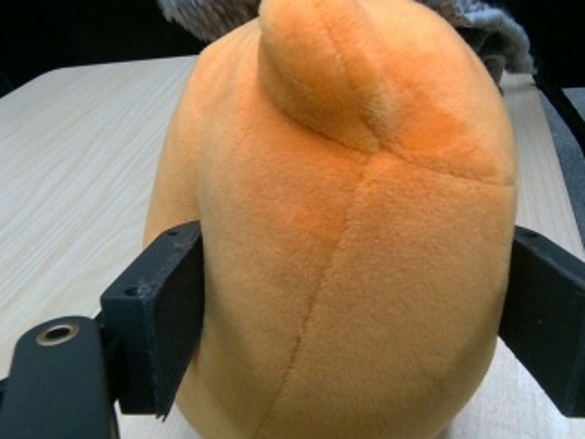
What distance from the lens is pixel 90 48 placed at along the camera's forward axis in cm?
106.9

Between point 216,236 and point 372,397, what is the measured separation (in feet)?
0.138

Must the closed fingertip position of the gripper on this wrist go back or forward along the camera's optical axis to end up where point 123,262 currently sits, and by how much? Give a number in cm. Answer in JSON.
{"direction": "forward", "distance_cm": 11.8}

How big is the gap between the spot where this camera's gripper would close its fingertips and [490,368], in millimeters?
81

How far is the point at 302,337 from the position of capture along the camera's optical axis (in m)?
0.072

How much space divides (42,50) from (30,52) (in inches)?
2.12

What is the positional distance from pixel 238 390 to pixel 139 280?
1.20 inches

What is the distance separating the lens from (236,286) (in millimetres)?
75

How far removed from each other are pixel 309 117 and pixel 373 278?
0.030 metres

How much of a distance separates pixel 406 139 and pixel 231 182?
3.2 centimetres

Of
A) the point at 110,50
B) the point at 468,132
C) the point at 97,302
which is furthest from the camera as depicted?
the point at 110,50

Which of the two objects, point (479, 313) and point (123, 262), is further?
point (123, 262)

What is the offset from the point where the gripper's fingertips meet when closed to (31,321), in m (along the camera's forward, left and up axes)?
(0.098, 0.150, -0.045)

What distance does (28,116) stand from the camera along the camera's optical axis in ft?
1.459

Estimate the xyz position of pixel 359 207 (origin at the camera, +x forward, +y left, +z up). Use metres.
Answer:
(0.066, -0.011, 0.002)

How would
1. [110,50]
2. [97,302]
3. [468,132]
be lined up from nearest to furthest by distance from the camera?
[468,132], [97,302], [110,50]

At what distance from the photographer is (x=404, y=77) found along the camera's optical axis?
0.063 m

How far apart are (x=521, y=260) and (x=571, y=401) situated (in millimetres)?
27

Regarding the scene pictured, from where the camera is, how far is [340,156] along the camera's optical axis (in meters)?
0.067

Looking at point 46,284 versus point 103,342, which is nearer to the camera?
point 103,342

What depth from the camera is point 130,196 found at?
0.280 metres

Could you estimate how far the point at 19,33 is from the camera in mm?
1183

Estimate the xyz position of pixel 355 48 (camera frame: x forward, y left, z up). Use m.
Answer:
(0.061, -0.010, 0.026)

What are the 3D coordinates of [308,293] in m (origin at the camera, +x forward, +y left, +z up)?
(0.070, -0.003, -0.013)

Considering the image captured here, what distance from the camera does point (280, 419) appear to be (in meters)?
0.077

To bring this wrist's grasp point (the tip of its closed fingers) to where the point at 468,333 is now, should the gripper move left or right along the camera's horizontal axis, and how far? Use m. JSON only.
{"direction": "right", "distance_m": 0.019}

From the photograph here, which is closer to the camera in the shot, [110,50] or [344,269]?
[344,269]
